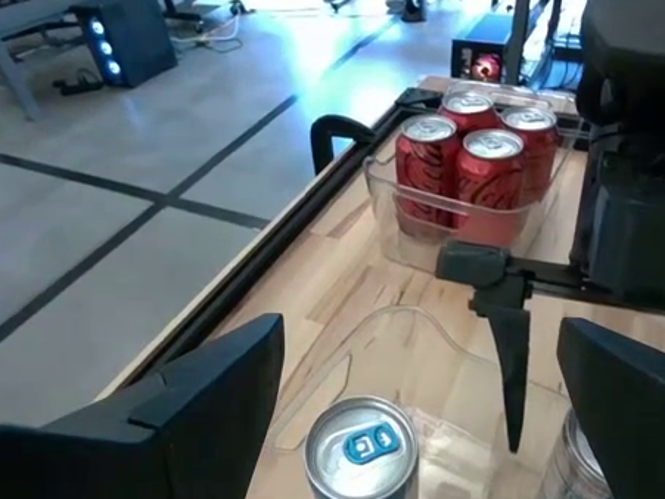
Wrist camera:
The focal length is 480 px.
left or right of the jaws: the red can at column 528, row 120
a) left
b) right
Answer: b)
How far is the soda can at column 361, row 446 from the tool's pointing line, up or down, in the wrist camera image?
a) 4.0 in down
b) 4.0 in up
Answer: a)
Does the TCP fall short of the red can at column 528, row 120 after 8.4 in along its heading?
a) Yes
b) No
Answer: a)
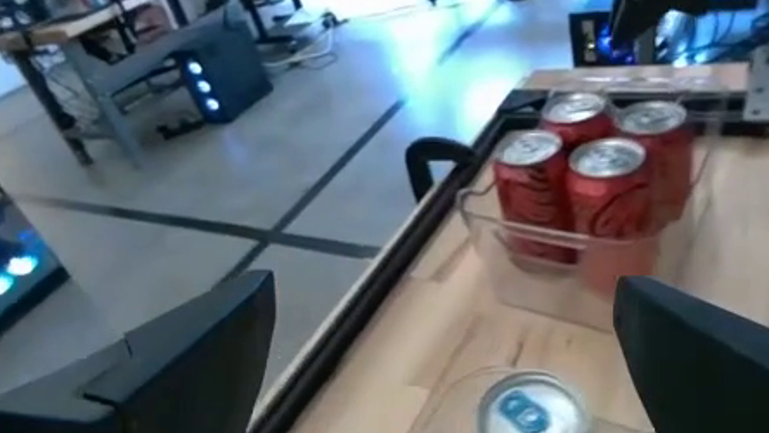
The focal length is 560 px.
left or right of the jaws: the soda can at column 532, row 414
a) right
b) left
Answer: a)
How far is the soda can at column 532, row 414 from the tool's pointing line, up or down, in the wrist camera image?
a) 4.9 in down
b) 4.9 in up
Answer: a)
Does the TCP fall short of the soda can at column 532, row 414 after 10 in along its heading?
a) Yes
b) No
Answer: b)
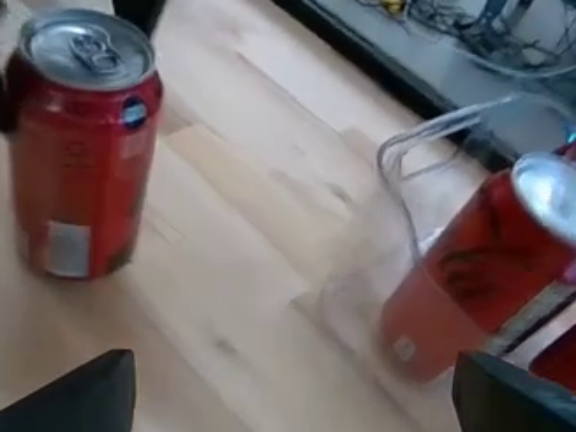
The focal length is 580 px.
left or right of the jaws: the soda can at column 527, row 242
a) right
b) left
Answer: a)
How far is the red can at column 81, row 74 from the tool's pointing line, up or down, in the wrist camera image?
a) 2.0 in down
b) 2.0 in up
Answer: b)
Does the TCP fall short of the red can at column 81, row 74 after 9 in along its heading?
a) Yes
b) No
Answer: b)
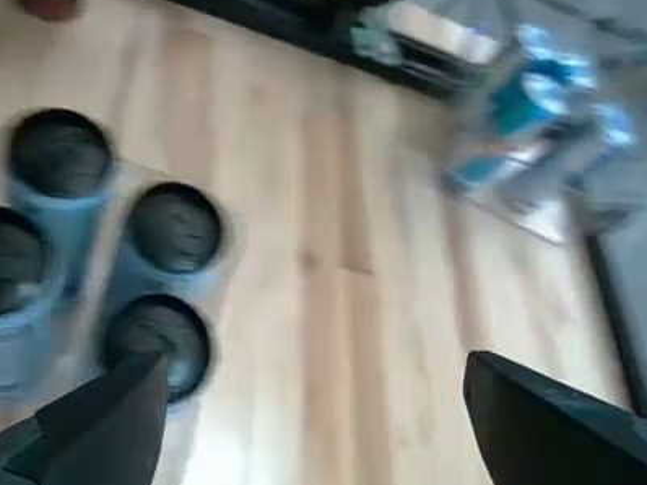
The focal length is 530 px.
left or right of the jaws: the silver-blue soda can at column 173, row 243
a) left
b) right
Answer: a)
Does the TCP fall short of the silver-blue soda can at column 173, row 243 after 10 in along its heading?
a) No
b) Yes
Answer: a)
